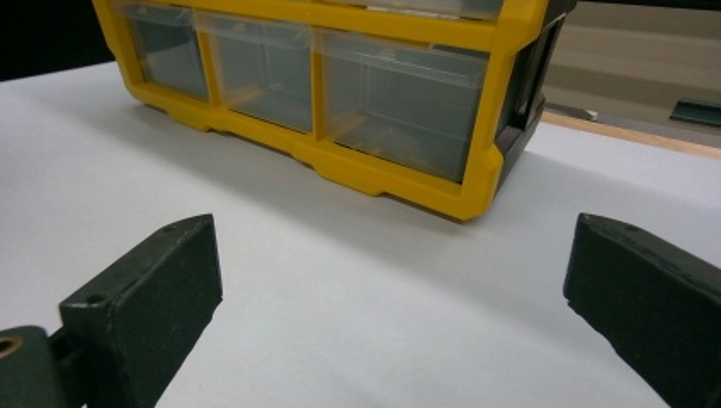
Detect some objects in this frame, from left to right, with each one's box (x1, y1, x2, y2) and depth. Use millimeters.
yellow storage drawer organizer: [94, 0, 575, 219]; 226 mm
dark green object: [563, 214, 721, 408]; 88 mm
dark green object: [670, 99, 721, 128]; 1096 mm

